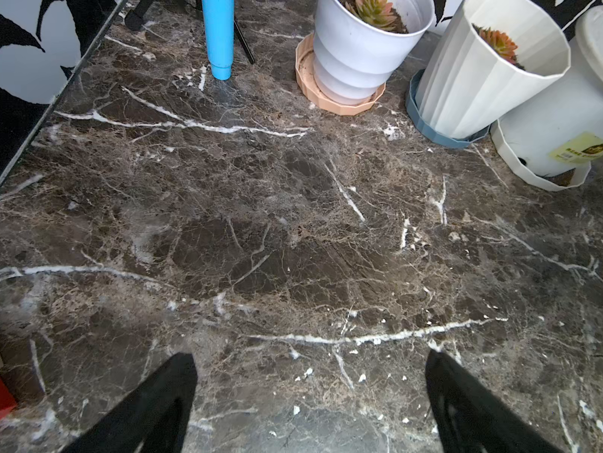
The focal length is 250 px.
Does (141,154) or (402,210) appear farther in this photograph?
(402,210)

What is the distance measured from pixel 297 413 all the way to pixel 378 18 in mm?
394

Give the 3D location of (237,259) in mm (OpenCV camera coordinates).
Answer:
(-66, 31, 268)

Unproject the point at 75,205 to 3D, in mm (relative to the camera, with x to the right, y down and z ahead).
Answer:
(-223, -20, 258)

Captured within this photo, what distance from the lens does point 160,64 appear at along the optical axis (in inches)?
12.87

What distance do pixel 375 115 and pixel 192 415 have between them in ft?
1.27

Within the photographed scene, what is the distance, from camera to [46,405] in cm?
20.9

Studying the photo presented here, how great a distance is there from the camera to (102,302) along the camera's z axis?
237mm

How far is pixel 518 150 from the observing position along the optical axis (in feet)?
1.19

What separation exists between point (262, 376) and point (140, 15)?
0.42 m

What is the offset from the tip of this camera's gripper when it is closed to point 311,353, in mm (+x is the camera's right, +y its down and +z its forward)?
(7, 67, 155)

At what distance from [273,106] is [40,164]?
0.839ft

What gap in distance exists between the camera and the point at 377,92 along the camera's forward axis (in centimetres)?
35.2

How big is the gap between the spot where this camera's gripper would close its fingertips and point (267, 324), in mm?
166

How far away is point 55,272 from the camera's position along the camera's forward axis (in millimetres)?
238

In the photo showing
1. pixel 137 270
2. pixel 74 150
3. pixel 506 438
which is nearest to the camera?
pixel 506 438

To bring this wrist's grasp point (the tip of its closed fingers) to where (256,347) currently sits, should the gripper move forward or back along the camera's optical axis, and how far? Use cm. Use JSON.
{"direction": "forward", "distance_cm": 14.9}

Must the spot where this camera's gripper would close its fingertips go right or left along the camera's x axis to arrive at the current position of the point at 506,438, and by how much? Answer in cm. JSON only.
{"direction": "right", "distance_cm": 4.5}

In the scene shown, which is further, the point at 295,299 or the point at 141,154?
the point at 141,154

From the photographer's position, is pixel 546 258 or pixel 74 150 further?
pixel 546 258

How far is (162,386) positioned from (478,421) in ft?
0.29

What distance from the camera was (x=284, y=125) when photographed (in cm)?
33.0

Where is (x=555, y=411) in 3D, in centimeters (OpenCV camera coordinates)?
(27.8, 18.9, 27.2)

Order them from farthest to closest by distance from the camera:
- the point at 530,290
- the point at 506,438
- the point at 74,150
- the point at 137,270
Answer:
the point at 530,290 > the point at 74,150 > the point at 137,270 > the point at 506,438

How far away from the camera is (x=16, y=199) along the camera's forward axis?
25.1 cm

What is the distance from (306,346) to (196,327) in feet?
0.34

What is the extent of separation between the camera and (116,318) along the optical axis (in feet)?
0.77
